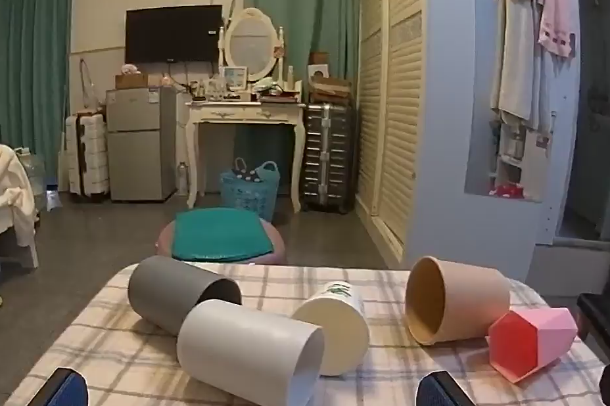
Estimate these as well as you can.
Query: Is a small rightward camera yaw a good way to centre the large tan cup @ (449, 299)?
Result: yes
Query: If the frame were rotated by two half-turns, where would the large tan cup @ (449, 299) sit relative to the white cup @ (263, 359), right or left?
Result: right
